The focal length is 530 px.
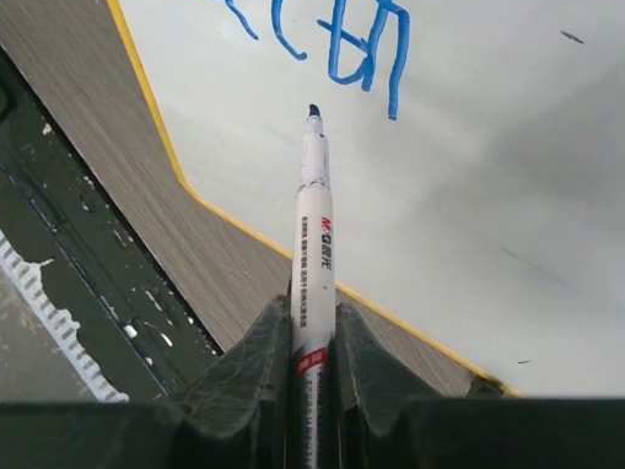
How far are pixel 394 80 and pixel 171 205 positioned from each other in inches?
10.92

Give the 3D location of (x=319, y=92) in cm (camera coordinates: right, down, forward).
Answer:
(0.3, -5.4, 20.3)

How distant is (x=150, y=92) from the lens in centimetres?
28.3

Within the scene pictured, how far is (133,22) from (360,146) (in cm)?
11.5

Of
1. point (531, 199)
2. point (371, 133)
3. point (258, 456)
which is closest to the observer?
point (258, 456)

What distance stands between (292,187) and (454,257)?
0.296 feet

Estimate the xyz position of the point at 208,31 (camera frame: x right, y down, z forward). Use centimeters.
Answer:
(-4.1, -7.9, 21.0)

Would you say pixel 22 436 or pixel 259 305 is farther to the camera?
pixel 259 305

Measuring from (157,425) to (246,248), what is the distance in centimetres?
36.8

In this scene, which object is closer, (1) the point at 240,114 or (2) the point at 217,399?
(2) the point at 217,399

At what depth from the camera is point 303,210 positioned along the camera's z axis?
0.448 ft

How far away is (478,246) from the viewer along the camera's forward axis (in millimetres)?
228

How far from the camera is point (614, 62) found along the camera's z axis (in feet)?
0.418

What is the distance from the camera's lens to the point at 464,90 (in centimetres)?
16.2

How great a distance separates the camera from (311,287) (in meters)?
0.123

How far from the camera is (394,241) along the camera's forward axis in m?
0.268

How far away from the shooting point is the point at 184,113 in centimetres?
28.1

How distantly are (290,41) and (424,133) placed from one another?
0.057 meters

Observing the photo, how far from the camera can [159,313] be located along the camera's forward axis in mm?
434

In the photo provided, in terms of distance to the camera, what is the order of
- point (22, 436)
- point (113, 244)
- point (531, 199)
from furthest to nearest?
1. point (113, 244)
2. point (531, 199)
3. point (22, 436)

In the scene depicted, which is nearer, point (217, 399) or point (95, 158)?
point (217, 399)

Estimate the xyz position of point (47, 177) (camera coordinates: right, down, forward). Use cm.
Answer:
(-22.0, -4.7, 44.6)

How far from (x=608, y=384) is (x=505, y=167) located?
15.7 centimetres
